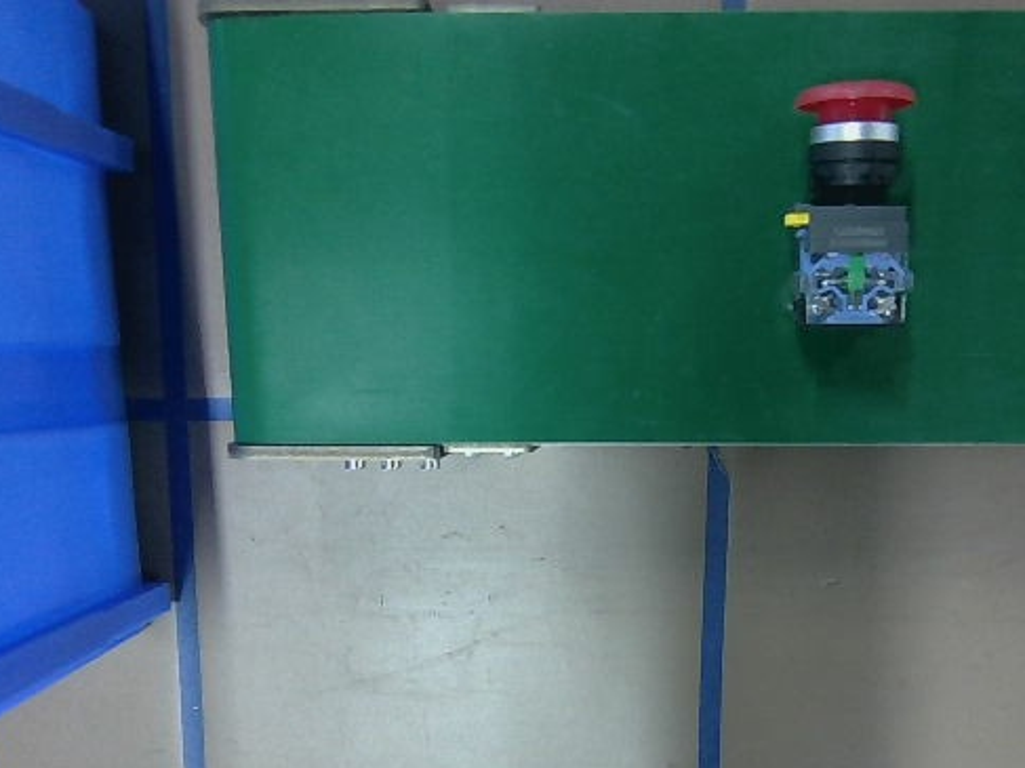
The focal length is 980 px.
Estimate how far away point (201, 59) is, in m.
0.406
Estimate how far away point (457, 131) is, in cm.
34.3
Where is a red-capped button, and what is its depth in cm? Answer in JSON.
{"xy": [847, 99], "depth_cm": 32.7}
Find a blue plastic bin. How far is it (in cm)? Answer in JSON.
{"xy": [47, 583], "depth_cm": 36.5}
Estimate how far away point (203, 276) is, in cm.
42.0
